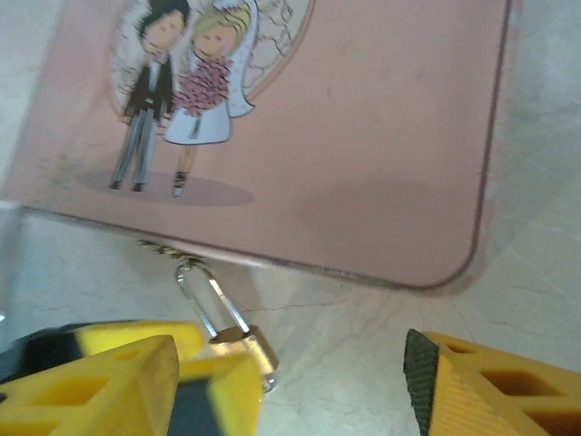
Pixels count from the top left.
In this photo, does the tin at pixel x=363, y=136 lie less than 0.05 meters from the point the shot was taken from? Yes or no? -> No
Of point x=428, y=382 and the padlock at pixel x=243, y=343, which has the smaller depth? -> That's point x=428, y=382.
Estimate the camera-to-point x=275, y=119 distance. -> 0.128 meters, roughly.
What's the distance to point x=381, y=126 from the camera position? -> 0.111 meters or so.
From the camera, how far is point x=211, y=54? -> About 0.150 meters.
